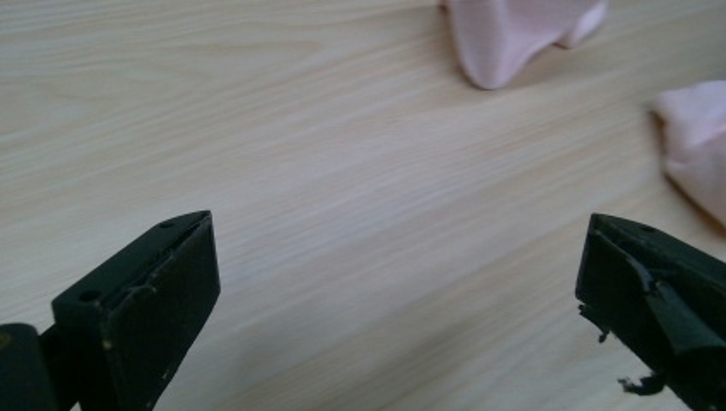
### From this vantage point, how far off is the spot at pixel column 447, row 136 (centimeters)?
16.5 centimeters

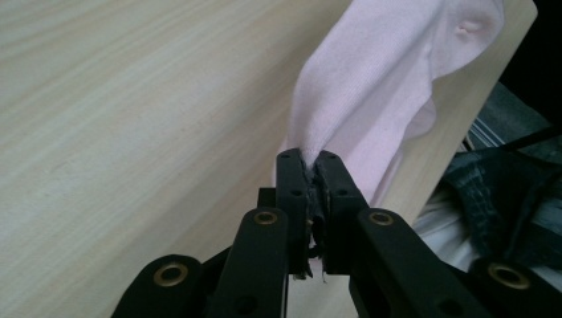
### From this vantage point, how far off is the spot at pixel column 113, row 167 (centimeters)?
16.0 centimeters

